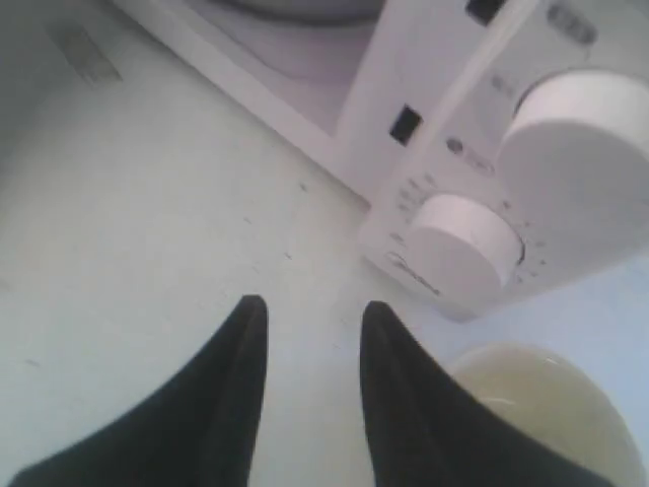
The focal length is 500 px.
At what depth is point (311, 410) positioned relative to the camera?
0.957 feet

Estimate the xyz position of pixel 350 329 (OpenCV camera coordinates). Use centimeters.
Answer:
(1.7, 6.7, 31.4)

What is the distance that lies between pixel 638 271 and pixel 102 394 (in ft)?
1.184

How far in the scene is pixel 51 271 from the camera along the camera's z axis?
11.90 inches

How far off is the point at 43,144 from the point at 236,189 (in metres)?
0.129

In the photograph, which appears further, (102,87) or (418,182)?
(102,87)

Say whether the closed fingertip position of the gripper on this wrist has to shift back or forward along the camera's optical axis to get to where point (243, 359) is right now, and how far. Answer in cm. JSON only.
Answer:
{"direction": "back", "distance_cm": 3.1}

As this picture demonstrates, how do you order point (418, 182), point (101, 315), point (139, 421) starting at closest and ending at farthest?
point (139, 421)
point (418, 182)
point (101, 315)

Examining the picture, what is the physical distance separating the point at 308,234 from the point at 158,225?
0.098 metres

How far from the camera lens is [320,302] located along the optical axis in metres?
0.319

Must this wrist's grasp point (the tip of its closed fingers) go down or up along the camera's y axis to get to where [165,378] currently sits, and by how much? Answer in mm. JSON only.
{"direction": "down", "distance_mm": 56}

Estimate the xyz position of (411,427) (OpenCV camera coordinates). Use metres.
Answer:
(0.015, 0.036, 0.089)

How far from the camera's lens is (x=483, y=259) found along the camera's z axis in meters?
0.201

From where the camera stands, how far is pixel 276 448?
281mm

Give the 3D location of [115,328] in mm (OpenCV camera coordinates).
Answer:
(-122, 62, 295)

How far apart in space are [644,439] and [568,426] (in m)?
0.064

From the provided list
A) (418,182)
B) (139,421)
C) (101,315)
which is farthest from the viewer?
(101,315)

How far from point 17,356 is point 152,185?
126 millimetres

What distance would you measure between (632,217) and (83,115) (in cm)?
32.9

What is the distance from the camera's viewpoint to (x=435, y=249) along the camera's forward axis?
21.4 cm

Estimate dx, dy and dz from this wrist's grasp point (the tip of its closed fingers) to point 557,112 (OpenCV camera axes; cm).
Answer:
(5.8, -6.2, 0.8)

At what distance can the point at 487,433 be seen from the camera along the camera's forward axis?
0.248 ft

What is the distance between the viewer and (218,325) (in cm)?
30.4

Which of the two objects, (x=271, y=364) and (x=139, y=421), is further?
(x=271, y=364)

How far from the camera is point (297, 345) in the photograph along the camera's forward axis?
0.306 meters

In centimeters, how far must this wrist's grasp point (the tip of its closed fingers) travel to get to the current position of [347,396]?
19.1

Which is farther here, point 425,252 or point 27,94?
point 27,94
